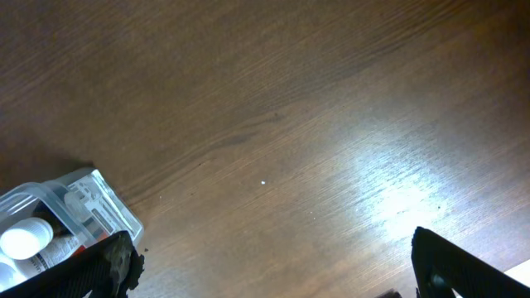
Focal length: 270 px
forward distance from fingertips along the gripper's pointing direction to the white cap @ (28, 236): 0.097m
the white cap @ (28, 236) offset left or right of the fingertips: Left by 0.195m
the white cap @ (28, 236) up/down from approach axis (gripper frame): Down by 0.087m
